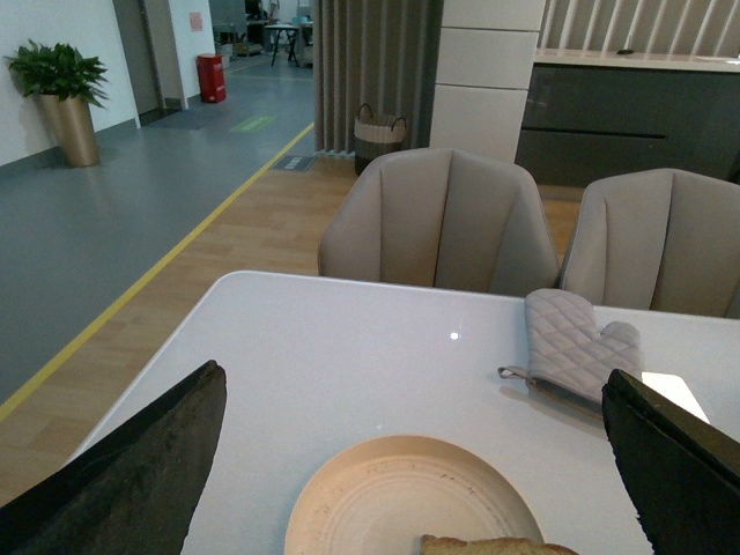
In the hand cam, gripper up or down to aim squarely at the plate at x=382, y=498?
1) up 2) down

2) down

Suppose you drive the end effector forward by 8 centimetres. Would you still come up short of the plate?
1) No 2) Yes

2) Yes

